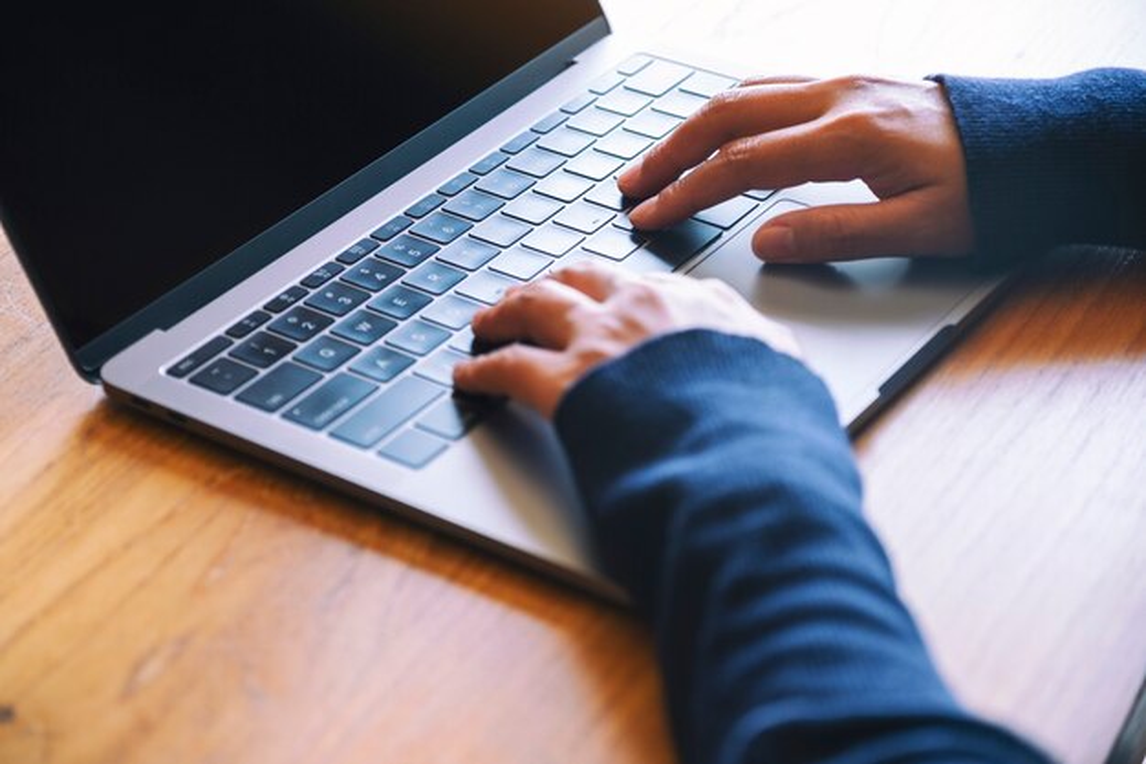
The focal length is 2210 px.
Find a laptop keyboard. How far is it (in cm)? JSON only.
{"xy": [453, 270], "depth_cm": 84.9}
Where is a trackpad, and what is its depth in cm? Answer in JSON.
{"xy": [848, 305], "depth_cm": 82.1}
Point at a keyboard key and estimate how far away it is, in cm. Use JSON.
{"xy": [387, 413], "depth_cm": 77.5}
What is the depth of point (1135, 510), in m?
0.736
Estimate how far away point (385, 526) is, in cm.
75.1
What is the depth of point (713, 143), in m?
0.874
